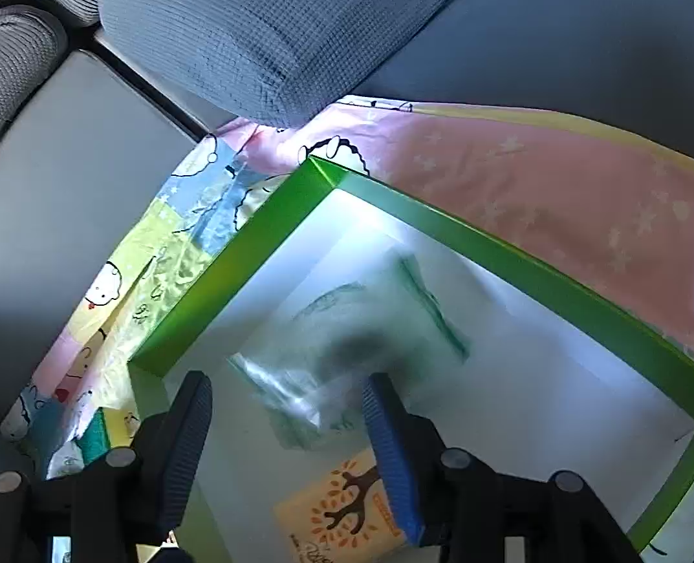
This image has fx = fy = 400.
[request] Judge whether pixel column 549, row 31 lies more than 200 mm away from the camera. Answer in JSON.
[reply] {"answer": true}
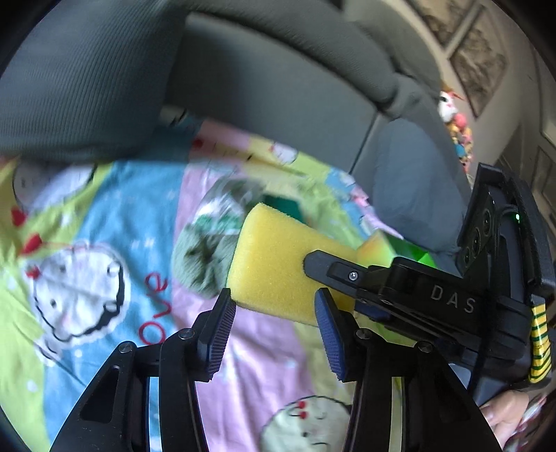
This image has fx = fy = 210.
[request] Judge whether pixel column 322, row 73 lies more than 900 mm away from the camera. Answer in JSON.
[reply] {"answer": false}
